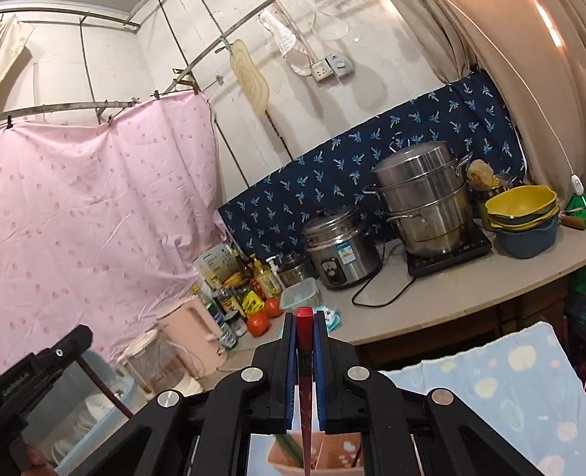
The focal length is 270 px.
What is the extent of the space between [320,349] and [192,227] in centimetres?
123.3

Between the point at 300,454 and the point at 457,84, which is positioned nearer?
the point at 300,454

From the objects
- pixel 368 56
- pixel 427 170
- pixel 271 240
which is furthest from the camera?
pixel 271 240

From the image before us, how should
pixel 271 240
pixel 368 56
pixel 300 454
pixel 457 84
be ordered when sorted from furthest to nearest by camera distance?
pixel 271 240 → pixel 368 56 → pixel 457 84 → pixel 300 454

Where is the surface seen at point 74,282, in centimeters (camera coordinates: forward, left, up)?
(64.9, 70.1, -12.6)

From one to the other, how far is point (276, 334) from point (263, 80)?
94.6 cm

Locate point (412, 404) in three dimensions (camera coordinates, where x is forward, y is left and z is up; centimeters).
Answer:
(6.2, -3.4, -4.8)

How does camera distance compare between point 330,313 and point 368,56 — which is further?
point 368,56

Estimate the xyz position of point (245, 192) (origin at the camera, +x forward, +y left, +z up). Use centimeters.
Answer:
(130.9, 23.3, 22.2)

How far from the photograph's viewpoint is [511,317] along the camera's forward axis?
0.60m

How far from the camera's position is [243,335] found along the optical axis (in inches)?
39.89

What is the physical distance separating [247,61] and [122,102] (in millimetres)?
662

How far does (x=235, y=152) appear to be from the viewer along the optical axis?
4.513 feet

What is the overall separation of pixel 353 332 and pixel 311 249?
0.38m

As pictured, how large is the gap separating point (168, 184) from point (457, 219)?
1.15 m

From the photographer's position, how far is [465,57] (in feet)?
2.44

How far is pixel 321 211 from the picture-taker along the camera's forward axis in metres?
1.19

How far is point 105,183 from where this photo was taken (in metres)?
0.88

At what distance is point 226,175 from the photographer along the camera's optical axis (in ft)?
4.71

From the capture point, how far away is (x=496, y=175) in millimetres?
753

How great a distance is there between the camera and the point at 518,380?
292mm

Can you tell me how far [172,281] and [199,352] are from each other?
14.81 inches

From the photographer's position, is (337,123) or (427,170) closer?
(427,170)
